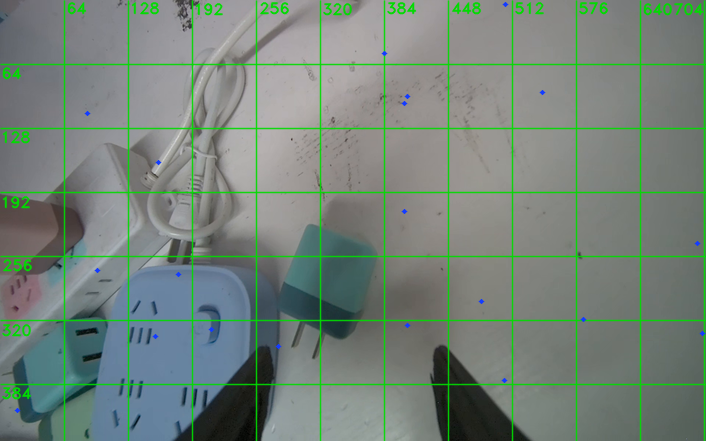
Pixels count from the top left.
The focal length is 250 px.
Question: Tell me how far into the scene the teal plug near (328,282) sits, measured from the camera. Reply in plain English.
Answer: The teal plug near (328,282) sits 12.4 cm from the camera.

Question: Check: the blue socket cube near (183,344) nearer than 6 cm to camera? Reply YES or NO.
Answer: NO

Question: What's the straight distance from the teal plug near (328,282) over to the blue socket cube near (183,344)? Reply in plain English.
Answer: The straight-line distance between the teal plug near (328,282) and the blue socket cube near (183,344) is 8.6 cm.

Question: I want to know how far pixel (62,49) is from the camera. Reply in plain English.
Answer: The camera is separated from pixel (62,49) by 27.4 cm.

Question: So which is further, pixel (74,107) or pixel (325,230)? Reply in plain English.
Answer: As for pixel (74,107) and pixel (325,230), the farther away is pixel (74,107).

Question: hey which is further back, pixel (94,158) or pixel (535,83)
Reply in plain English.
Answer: Of pixel (94,158) and pixel (535,83), the one sitting further away is pixel (94,158).

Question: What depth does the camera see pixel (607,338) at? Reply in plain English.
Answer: The camera is separated from pixel (607,338) by 11.4 cm.

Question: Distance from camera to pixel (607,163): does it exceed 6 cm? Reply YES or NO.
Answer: YES

